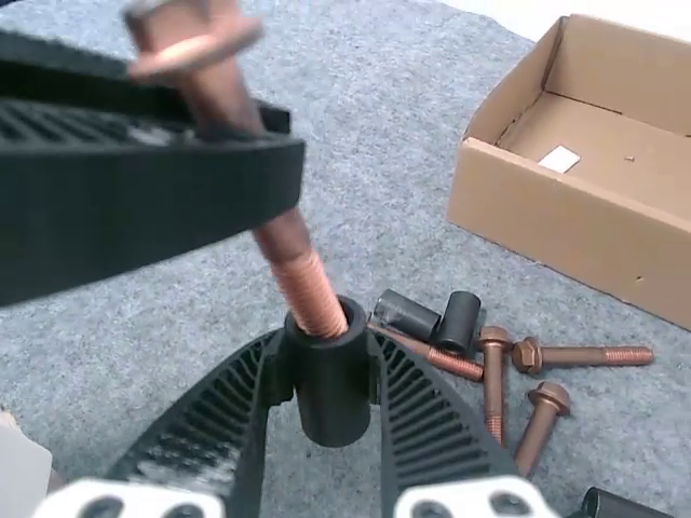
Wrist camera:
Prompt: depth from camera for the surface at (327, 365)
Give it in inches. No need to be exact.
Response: About 4 in.

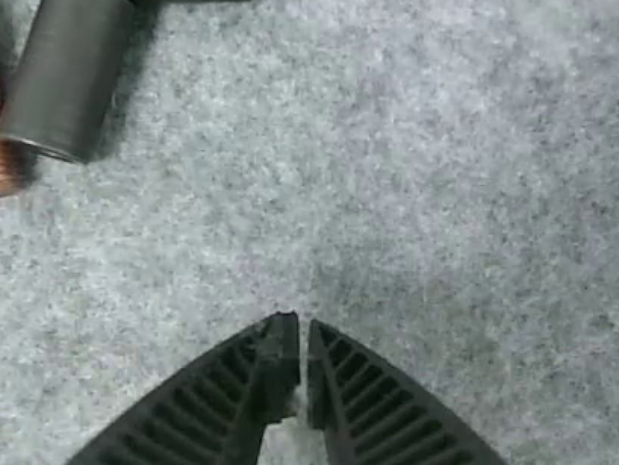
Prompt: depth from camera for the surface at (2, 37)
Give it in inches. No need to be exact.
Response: About 6 in.

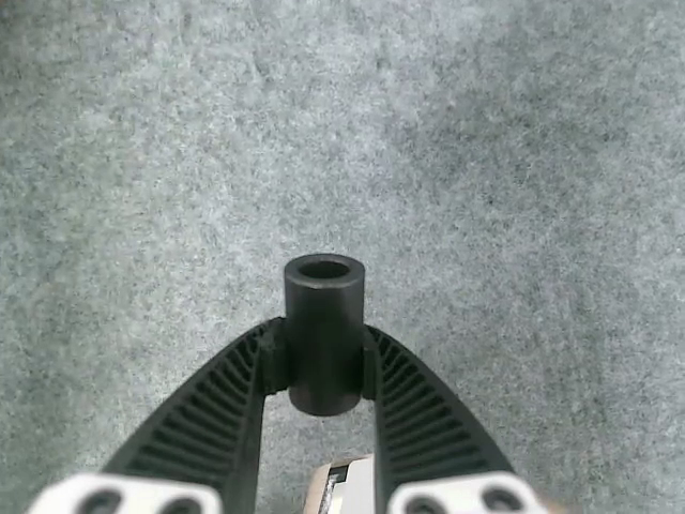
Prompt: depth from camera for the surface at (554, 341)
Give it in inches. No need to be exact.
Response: About 9 in.

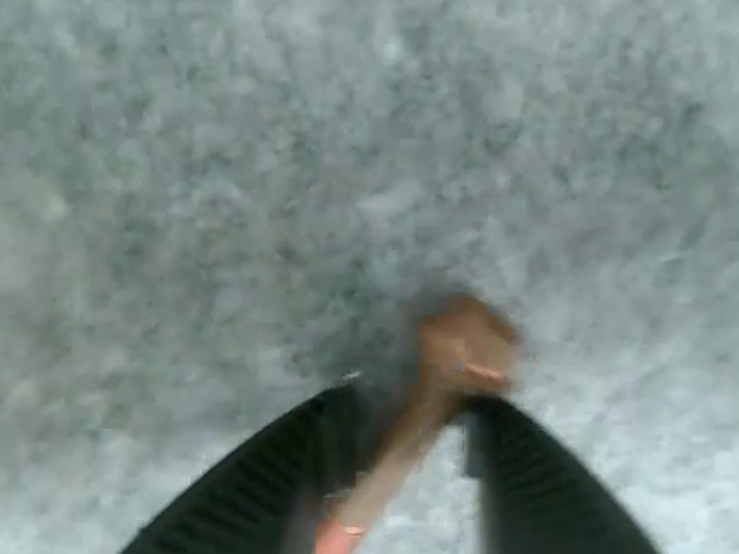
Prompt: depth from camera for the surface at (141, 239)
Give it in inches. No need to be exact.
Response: About 4 in.

